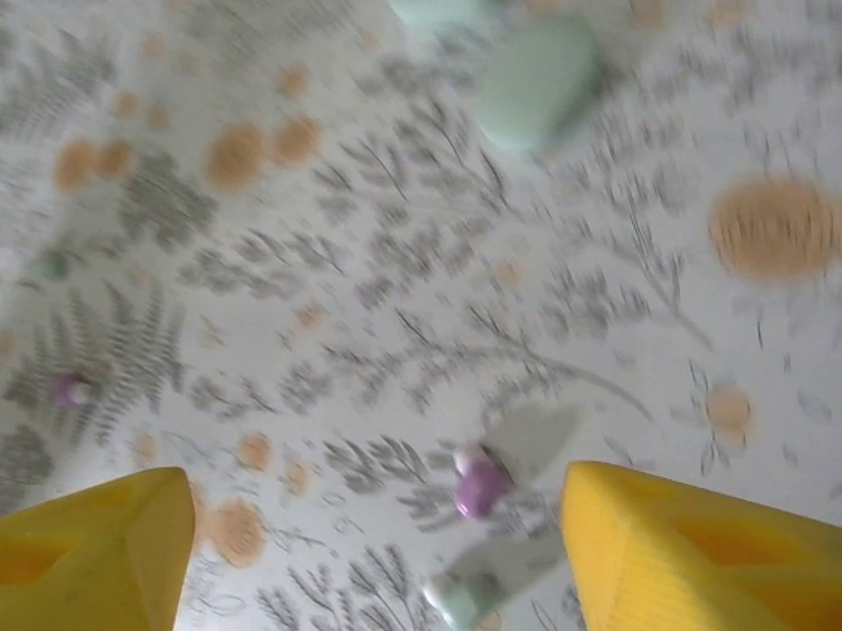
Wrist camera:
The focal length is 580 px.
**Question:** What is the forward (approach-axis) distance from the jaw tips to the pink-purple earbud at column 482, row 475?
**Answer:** roughly 9.5 centimetres

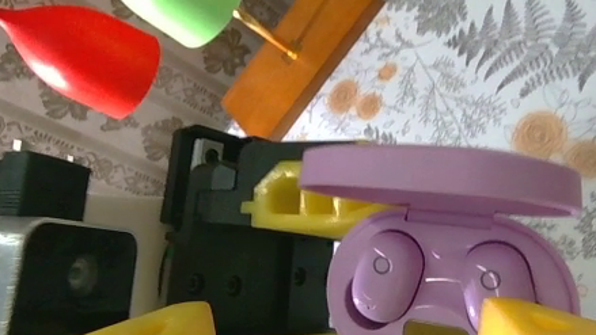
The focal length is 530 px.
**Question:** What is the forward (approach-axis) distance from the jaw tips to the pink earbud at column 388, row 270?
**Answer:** roughly 2.9 centimetres

